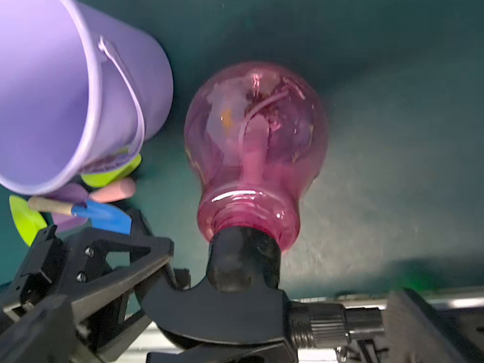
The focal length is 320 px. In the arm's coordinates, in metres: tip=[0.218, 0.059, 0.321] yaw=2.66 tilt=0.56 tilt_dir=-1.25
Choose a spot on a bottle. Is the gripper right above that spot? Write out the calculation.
Bottle: pixel (260, 190)
Spot straight below the gripper: (326, 159)
Error right in the image ~ -0.026 m
Error up in the image ~ 0.003 m
Image right, in the arm's axes = (cos(yaw), sin(yaw)) = (cos(2.66), sin(2.66)) = (-0.886, 0.463)
Image up, in the arm's axes = (-sin(yaw), cos(yaw)) = (-0.463, -0.886)
Move = error right * image right + error up * image up = -0.026 * (-0.886, 0.463) + 0.003 * (-0.463, -0.886) = (0.022, -0.015) m
Goal = tip + move = (0.218, 0.059) + (0.022, -0.015) = (0.240, 0.044) m
Length of the move = sqrt(0.022**2 + (-0.015)**2) = 0.027 m
Lined up (within 0.02 m)? 0.027 >= 0.02, so no
